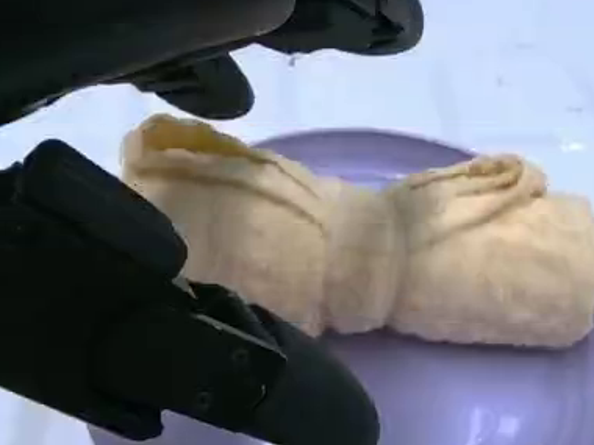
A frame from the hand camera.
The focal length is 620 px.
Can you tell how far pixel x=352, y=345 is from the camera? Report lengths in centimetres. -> 23.5 cm
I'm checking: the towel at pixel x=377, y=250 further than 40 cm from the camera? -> no
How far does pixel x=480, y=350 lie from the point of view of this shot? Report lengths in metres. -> 0.231 m
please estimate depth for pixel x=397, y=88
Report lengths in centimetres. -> 35.8 cm
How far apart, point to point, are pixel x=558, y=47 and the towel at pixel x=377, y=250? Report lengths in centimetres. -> 24.8 cm
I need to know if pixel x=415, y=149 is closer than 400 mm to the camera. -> yes
